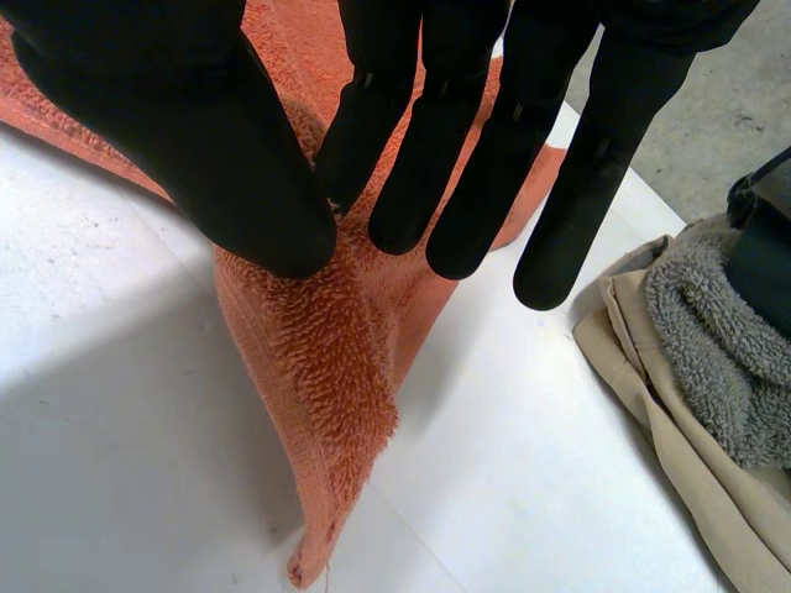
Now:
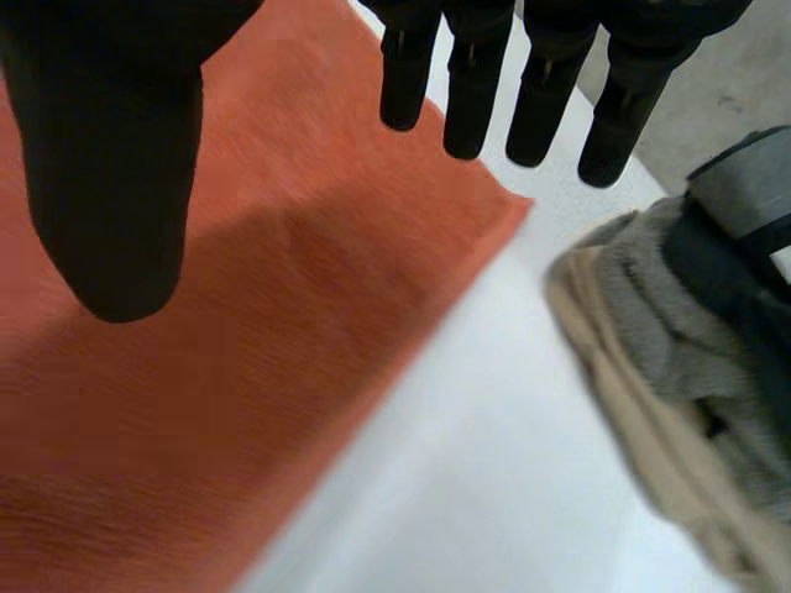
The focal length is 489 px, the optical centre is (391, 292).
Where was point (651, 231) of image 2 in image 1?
[708, 248]
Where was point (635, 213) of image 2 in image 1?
[667, 238]
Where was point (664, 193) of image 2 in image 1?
[684, 222]
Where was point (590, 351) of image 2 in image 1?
[639, 405]
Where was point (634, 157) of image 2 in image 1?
[648, 185]
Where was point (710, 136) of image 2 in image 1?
[730, 158]
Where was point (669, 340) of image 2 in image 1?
[746, 388]
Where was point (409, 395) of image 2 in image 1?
[409, 480]
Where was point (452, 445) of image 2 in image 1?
[473, 551]
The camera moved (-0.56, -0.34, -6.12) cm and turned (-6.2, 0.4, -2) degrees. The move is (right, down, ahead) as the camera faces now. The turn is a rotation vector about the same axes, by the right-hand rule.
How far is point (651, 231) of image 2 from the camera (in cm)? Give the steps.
Match in image 1: (708, 248)
Lens distortion: small
Corrected for the turn = (708, 248) rotated by (6.2, -0.4, 2) degrees = (710, 205)
Parallax in x = 710 - 651 = 59 px
Pixels from centre = 710 - 391 = 319 px
Depth = (focal length * move right - pixels from centre * move ahead) / parallax = (489 * (-0.56) - 319 * (-6.12)) / 59 = (-273.84 - (-1952.28)) / 59 = 1678.44 / 59 = 28.4 cm
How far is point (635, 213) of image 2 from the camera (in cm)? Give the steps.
Match in image 1: (667, 238)
Lens distortion: small
Corrected for the turn = (667, 238) rotated by (6.2, -0.4, 2) degrees = (670, 194)
Parallax in x = 670 - 635 = 35 px
Pixels from centre = 670 - 391 = 279 px
Depth = (focal length * move right - pixels from centre * move ahead) / parallax = (489 * (-0.56) - 279 * (-6.12)) / 35 = (-273.84 - (-1707.48)) / 35 = 1433.64 / 35 = 41.0 cm
